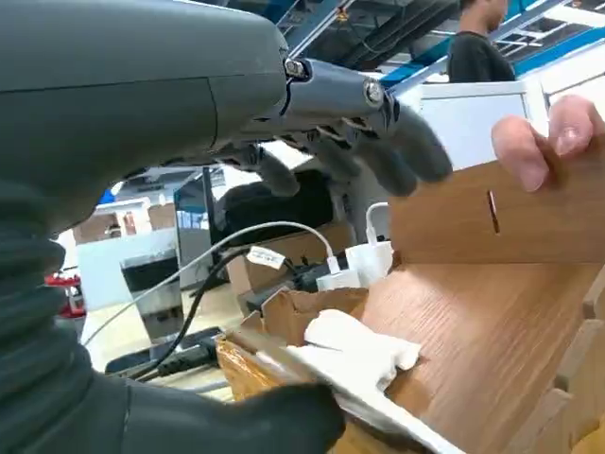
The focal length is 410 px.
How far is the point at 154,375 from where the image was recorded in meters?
0.454

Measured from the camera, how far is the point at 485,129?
0.480 metres

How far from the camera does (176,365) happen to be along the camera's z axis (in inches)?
17.73

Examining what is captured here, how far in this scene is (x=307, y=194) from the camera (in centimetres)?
81.6

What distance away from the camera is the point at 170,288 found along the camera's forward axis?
708 mm
